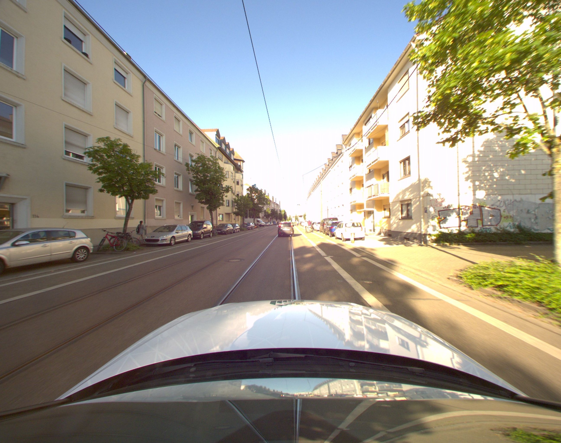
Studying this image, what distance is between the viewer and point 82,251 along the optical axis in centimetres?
875

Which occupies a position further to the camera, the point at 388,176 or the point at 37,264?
the point at 388,176

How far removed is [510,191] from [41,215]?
80.5ft

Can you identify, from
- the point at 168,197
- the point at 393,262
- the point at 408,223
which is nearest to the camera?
the point at 393,262

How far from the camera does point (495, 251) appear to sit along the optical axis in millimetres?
8532

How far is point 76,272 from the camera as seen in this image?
22.9 ft

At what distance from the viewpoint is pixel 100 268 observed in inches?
291

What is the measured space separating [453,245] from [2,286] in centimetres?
1658

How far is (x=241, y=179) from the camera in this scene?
4980 cm

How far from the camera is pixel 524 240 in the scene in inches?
434

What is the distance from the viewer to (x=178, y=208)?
23.5 m

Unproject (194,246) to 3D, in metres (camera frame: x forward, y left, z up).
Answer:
(13.99, 6.02, -1.72)

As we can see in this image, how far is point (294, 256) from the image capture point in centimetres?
906

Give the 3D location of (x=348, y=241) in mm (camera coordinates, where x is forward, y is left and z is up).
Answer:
(14970, -4592, -1476)

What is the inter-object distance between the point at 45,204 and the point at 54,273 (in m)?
6.28

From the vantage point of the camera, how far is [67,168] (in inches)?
456

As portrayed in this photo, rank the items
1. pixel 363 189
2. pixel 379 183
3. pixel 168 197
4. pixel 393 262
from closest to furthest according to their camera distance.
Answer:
1. pixel 393 262
2. pixel 379 183
3. pixel 168 197
4. pixel 363 189

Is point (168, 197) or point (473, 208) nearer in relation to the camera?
point (473, 208)

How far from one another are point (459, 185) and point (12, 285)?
18.4 meters

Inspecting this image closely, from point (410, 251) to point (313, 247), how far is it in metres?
4.70

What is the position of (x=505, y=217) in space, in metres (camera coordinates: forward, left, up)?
(11.55, -12.16, 0.16)

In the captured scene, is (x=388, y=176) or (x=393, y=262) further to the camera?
(x=388, y=176)

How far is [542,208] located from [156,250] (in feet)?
72.2
